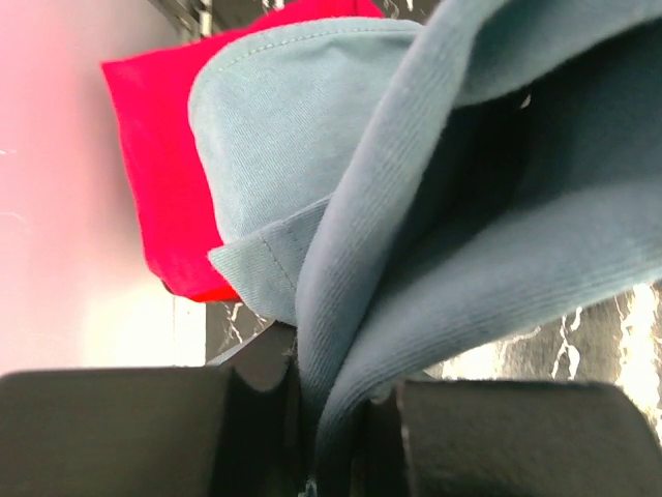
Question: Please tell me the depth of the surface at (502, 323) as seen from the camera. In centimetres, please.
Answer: 6 cm

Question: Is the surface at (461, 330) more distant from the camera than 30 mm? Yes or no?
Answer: Yes

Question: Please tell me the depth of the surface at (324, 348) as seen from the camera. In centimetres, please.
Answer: 8 cm

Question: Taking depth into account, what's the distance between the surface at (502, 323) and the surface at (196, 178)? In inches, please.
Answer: 11 in

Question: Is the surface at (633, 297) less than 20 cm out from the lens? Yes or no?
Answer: No

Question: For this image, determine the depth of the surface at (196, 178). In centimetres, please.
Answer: 29 cm

